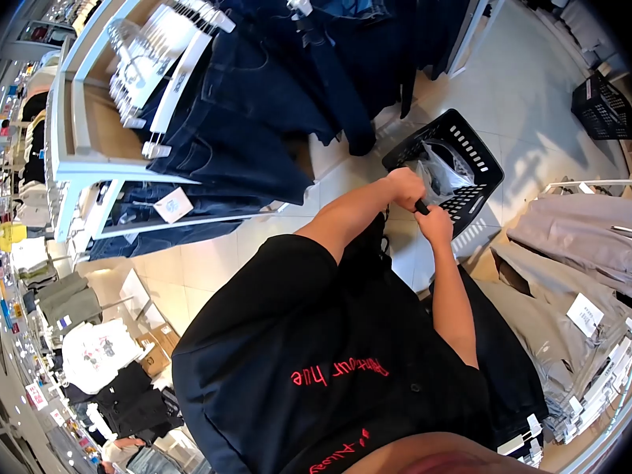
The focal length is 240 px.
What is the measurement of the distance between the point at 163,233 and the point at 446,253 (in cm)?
83.3

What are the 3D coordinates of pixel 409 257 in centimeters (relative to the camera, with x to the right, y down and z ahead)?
(56.9, 11.7, 139.2)

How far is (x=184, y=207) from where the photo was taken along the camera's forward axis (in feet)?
2.110

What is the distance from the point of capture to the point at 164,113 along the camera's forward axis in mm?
330

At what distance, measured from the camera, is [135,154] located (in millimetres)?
383

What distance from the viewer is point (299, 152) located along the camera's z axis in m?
1.359

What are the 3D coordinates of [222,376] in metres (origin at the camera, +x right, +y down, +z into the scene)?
(-0.067, 0.101, 0.146)

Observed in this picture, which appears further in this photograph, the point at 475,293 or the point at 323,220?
the point at 475,293

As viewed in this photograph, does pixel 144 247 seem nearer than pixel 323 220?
No

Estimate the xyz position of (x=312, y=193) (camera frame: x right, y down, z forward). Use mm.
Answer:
(-20, -267, 1466)

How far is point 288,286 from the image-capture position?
0.238 meters

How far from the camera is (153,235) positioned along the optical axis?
0.662 m

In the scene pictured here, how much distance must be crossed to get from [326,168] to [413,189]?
0.919 metres

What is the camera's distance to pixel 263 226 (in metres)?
1.536

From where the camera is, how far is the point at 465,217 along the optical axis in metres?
0.825

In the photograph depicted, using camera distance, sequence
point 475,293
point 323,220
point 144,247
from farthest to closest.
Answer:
point 475,293 > point 144,247 > point 323,220

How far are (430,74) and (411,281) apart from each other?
1.301m

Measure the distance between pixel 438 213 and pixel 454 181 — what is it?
0.545 meters

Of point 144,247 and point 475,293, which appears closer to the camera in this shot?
point 144,247

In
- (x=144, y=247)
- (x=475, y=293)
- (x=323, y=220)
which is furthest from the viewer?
(x=475, y=293)

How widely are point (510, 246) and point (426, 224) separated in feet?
3.133

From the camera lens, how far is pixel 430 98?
1228mm

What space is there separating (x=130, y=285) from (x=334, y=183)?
7.354 feet
